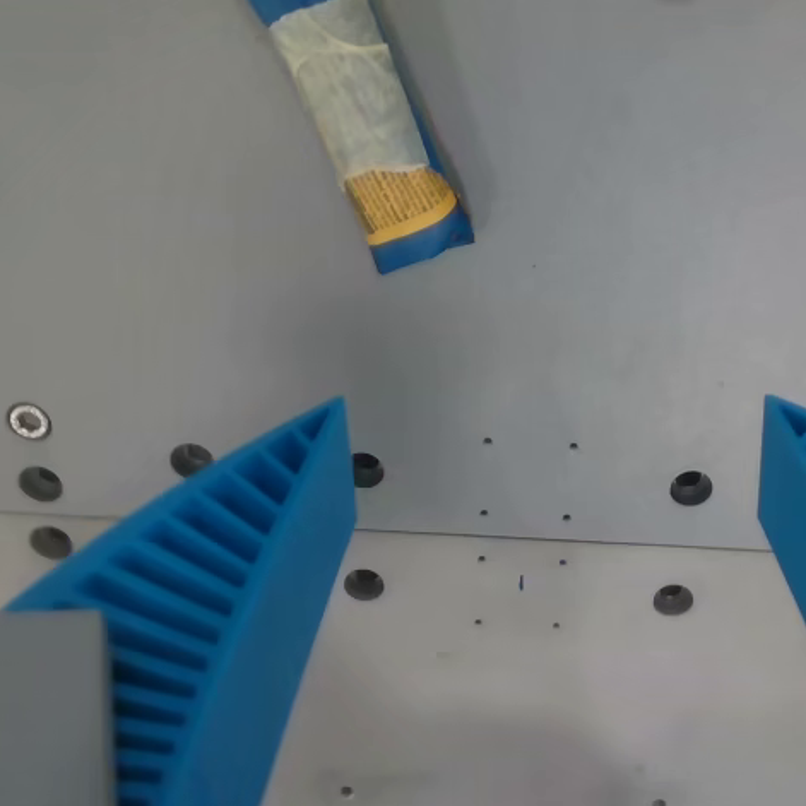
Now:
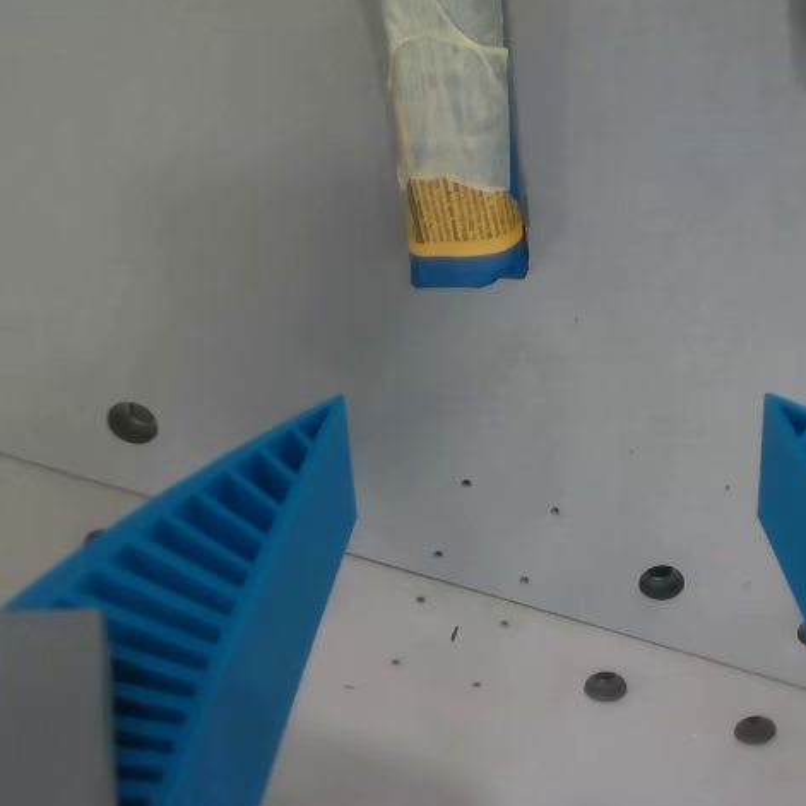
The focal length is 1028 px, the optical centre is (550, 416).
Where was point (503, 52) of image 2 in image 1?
[384, 47]
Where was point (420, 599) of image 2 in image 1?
[481, 558]
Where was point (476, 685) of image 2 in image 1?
[555, 626]
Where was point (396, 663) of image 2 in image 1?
[478, 622]
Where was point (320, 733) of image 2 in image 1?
[432, 703]
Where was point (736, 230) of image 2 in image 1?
[647, 145]
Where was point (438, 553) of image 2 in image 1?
[484, 512]
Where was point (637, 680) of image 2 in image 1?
[698, 586]
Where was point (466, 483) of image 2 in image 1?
[487, 441]
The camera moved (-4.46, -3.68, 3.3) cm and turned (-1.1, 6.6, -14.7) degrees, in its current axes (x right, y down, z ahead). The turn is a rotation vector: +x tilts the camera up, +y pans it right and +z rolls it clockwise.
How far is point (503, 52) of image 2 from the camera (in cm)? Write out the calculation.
Match in image 1: (384, 47)
Lens distortion: small
Without the rotation = (384, 47) rotated by (1.1, -6.6, 14.7) degrees = (365, -29)
Disparity in x = 365 − 503 = -138 px
Pixels from centre = 365 − 550 = -185 px
Depth = (focal length × move right − pixels from centre × move ahead) ÷ disparity = (1028 × (-4.46) − (-185) × 3.3) ÷ (-138) = (-4584.88 − (-610.5)) ÷ (-138) = -3974.38 ÷ (-138) = 28.8 cm
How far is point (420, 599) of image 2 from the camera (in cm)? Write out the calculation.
Match in image 1: (481, 558)
Lens distortion: small
Without the rotation = (481, 558) rotated by (1.1, -6.6, 14.7) degrees = (330, 503)
Disparity in y = 503 − 599 = -96 px
Pixels from centre = 503 − 416 = 87 px
Depth = (focal length × move down − pixels from centre × move ahead) ÷ disparity = (1028 × (-3.68) − 87 × 3.3) ÷ (-96) = (-3783.04 − 287.1) ÷ (-96) = -4070.14 ÷ (-96) = 42.4 cm
